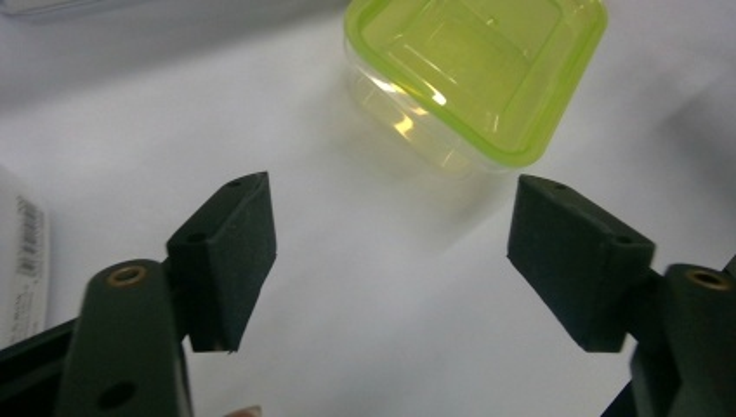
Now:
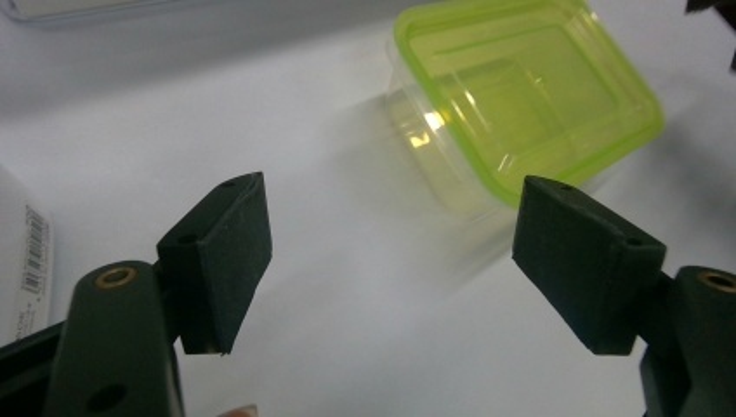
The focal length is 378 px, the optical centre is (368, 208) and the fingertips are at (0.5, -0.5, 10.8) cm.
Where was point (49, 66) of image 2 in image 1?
[39, 60]
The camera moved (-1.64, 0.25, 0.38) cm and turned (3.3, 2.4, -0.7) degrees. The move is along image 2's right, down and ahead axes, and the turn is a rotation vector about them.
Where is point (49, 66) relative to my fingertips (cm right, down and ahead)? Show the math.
Match in image 1: (39, 60)
Lens distortion: small
Without the rotation = (39, 60) rotated by (-3.3, -2.4, 0.7) degrees = (19, 75)
Disparity in x = 19 - 49 = -30 px
Pixels from centre = 19 - 368 = -349 px
Depth = (focal length × move right - pixels from centre × move ahead) / disparity = (378 × (-1.64) - (-349) × 0.38) / (-30) = (-619.92 - (-132.62)) / (-30) = -487.3 / (-30) = 16.2 cm
Right of the camera = (x - centre x) × depth / focal length = (49 - 368) × 16.2 / 378 = -13.7 cm
Down from the camera = (y - centre y) × depth / focal length = (66 - 208) × 16.2 / 378 = -6.1 cm
From the fingertips = (right, down, depth) - fingertips = (-13.7, -6.1, 16.2) - (0.5, -0.5, 10.8) = (-14.2, -5.6, 5.4) cm
Between the fingers? no
